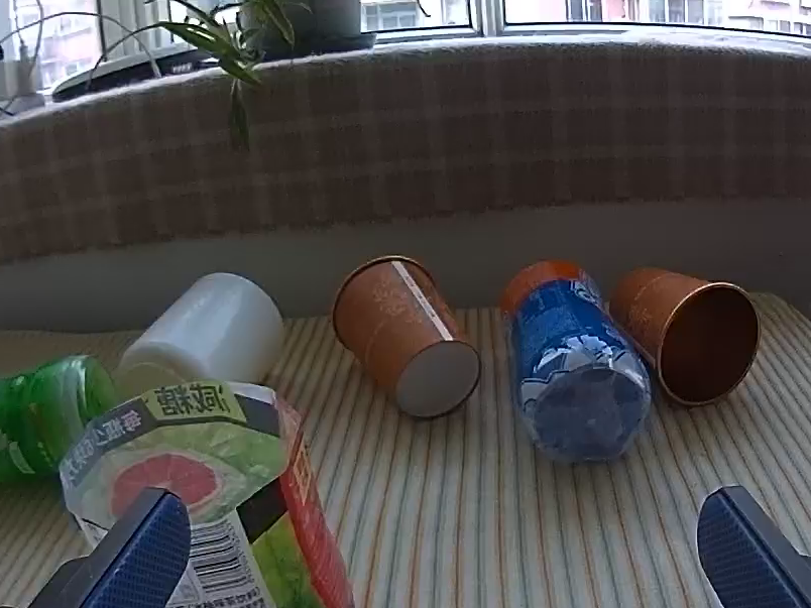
From the camera's view, relative to the labelled cup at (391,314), the green bottle is on the left.
In this shot, the vertical image direction of the labelled cup with respect to the green bottle is up.
